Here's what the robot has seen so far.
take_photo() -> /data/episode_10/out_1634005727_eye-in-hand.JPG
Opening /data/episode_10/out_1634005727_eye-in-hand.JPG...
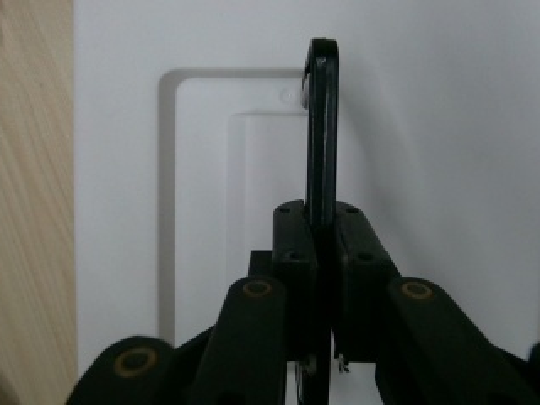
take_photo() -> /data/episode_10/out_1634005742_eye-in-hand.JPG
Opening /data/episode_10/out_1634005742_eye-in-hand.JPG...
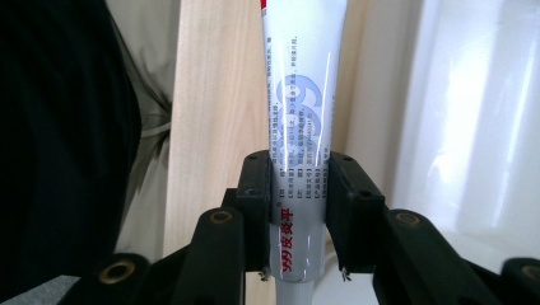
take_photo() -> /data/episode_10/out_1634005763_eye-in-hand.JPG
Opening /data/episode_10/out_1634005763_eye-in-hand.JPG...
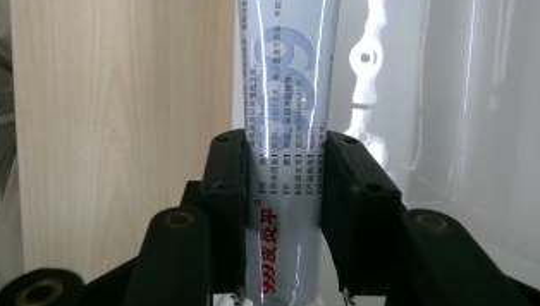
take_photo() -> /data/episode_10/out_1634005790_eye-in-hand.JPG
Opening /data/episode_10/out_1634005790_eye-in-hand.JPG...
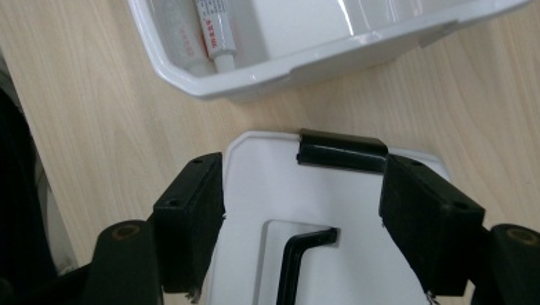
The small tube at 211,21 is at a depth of twenty-two centimetres.
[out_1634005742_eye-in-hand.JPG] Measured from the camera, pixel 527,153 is twenty-six centimetres away.
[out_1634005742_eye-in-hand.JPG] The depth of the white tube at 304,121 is nine centimetres.
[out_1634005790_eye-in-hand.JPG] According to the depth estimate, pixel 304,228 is twenty-three centimetres from the camera.
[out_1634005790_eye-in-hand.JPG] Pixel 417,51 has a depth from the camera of twenty-five centimetres.
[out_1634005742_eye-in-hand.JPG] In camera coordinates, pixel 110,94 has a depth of thirty centimetres.
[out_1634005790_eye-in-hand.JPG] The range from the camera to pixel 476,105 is twenty-five centimetres.
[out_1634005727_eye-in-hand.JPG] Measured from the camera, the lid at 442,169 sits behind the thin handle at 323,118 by eight centimetres.
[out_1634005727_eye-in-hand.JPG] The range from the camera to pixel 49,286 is nineteen centimetres.
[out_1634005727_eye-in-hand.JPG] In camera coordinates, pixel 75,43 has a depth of nineteen centimetres.
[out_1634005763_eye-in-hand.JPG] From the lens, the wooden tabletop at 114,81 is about twenty-five centimetres away.
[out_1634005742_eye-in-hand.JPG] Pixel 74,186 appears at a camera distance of twenty-eight centimetres.
